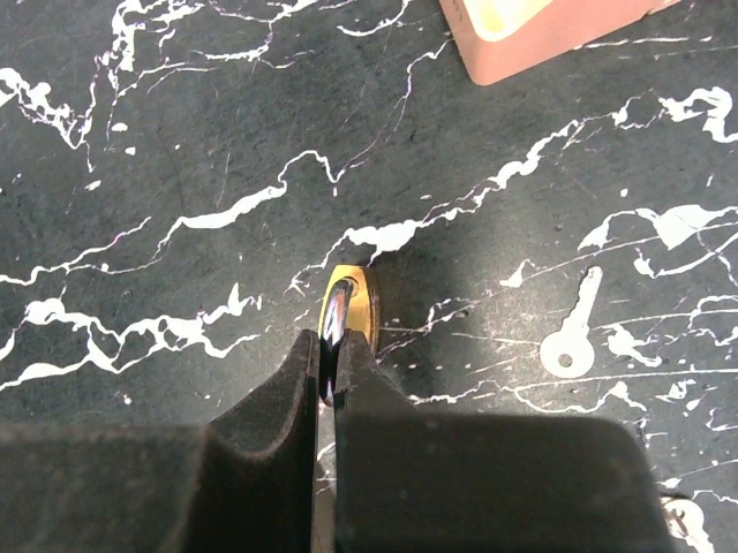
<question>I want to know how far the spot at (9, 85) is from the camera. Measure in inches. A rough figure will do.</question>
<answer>around 9 inches</answer>
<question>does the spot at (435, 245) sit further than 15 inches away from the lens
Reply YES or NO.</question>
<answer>NO</answer>
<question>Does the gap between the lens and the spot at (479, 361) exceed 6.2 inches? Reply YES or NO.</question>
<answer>YES</answer>
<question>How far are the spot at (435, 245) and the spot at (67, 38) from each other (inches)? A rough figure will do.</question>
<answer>around 7 inches</answer>
